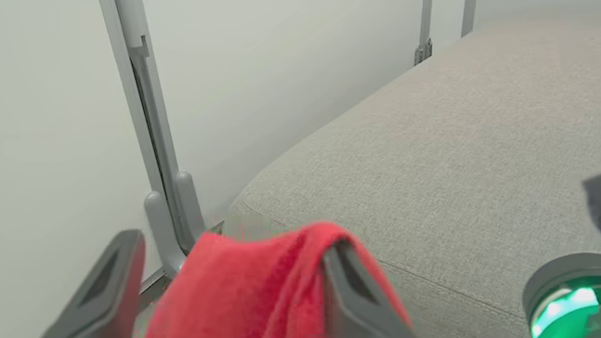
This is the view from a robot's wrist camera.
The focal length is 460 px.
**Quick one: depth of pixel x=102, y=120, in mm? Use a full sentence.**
Seen from the camera, pixel x=102, y=120 lies at a depth of 689 millimeters.

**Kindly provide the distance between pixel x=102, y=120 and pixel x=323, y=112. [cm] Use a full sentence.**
The estimated distance from pixel x=323, y=112 to pixel x=102, y=120 is 67.0 centimeters.

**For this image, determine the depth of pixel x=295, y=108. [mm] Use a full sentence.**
Pixel x=295, y=108 is at a depth of 1126 millimeters.

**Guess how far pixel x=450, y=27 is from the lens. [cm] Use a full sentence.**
The range from the camera to pixel x=450, y=27 is 154.5 centimeters.

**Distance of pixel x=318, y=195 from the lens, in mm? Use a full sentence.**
In this image, the depth of pixel x=318, y=195 is roughly 543 millimeters.

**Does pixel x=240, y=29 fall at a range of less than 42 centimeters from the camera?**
No.

